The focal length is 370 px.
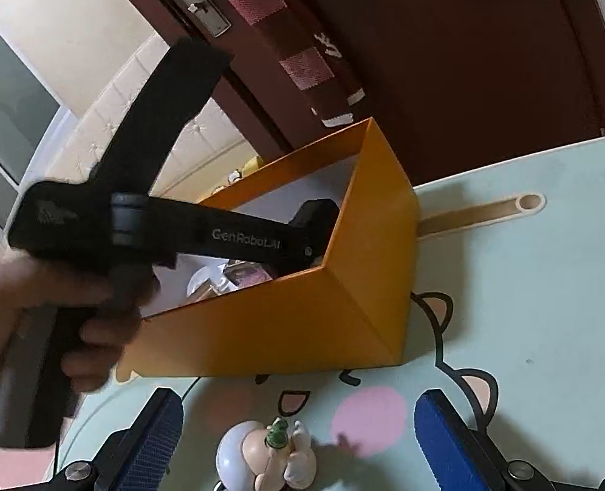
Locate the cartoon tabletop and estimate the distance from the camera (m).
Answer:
[601, 266], 0.128 m

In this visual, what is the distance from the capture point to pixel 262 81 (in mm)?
729

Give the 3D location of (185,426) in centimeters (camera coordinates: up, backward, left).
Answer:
(-11.2, -20.8, 7.4)

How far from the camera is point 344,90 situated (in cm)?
63.9

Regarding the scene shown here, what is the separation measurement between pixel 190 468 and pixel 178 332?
0.079 meters

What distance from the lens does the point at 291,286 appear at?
14.0 cm

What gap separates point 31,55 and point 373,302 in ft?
3.806

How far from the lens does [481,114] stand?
64.4 centimetres

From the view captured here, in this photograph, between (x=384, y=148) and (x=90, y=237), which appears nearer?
(x=90, y=237)

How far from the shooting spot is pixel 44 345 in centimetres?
13.3

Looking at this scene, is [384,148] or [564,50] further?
[564,50]

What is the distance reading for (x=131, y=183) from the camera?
191 mm

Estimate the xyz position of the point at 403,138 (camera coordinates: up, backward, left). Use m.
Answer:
(0.223, -0.733, -0.205)

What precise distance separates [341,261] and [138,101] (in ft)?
0.480

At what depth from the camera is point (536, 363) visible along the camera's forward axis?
0.391ft

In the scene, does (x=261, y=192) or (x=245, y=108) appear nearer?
(x=261, y=192)

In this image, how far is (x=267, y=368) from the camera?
0.197 m

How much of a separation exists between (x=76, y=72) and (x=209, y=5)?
0.446 m
